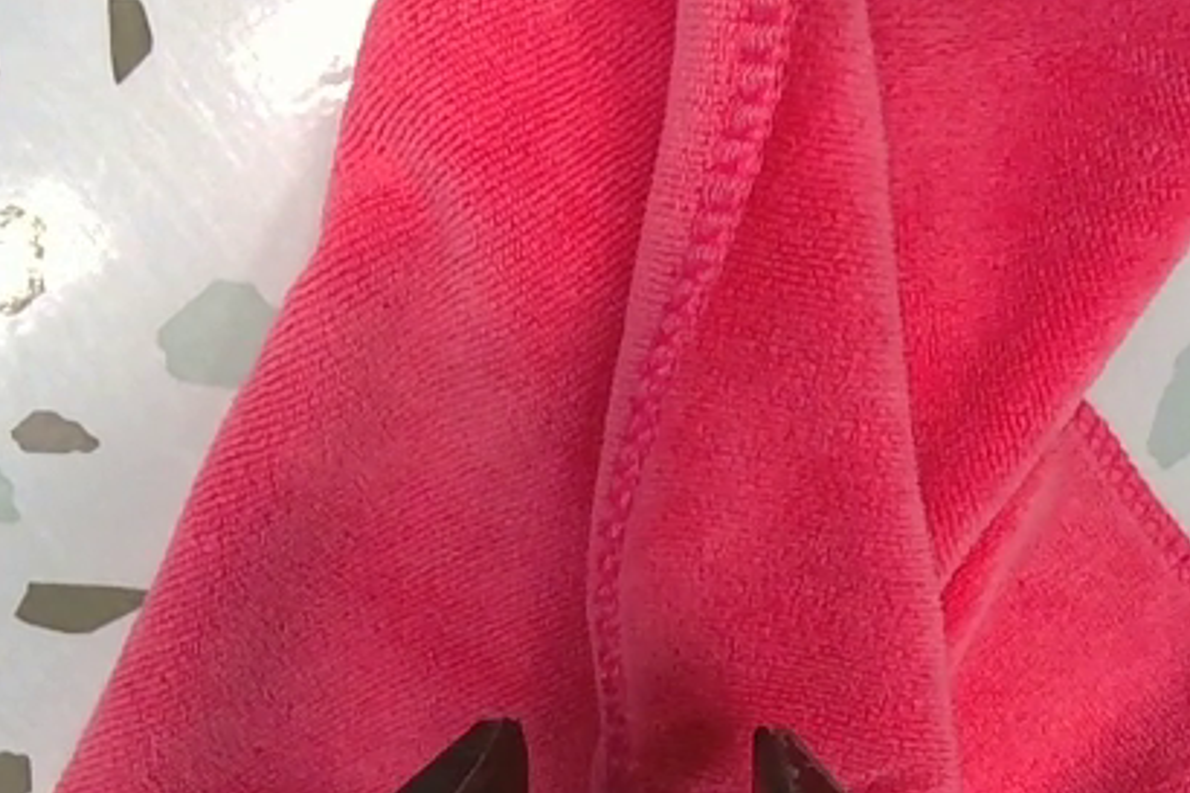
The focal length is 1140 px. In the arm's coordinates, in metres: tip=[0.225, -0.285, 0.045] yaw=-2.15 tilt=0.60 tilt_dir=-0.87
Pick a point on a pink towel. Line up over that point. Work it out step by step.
Pink towel: at (767, 184)
Where the gripper would land: (633, 739)
Offset right in the image ≈ 0.017 m
Offset up in the image ≈ 0.069 m
Image right, in the arm's axes = (cos(yaw), sin(yaw)) = (cos(-2.15), sin(-2.15)) = (-0.547, -0.837)
Image up, in the arm's axes = (-sin(yaw), cos(yaw)) = (0.837, -0.547)
Move = offset right × image right + offset up × image up = 0.017 × (-0.547, -0.837) + 0.069 × (0.837, -0.547) = (0.048, -0.052) m
New position = tip + move = (0.225, -0.285) + (0.048, -0.052) = (0.273, -0.337) m
Length of the move = √(0.048² + (-0.052)²) = 0.071 m
Lined up before the move (within 0.02 m)? 0.071 ≥ 0.02, so no
